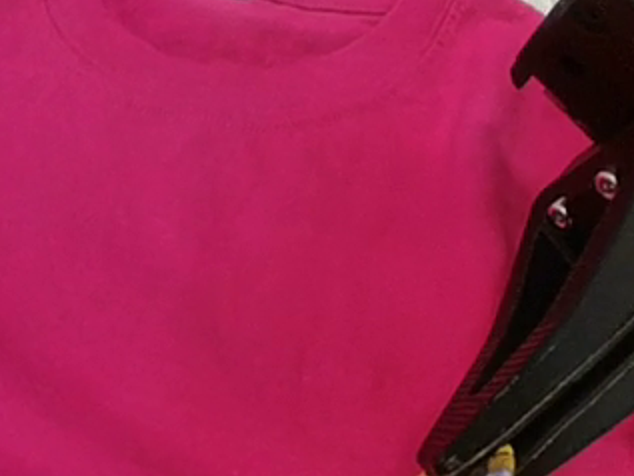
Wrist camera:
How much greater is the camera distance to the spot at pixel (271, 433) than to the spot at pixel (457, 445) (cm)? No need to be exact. 5 cm
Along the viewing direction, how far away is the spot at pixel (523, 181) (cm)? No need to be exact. 20 cm
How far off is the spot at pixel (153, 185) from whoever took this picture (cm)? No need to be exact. 18 cm
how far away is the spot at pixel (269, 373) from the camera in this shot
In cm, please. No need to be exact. 16 cm
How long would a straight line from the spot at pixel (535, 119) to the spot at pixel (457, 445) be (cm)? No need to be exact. 14 cm
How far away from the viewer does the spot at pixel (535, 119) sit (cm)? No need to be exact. 22 cm
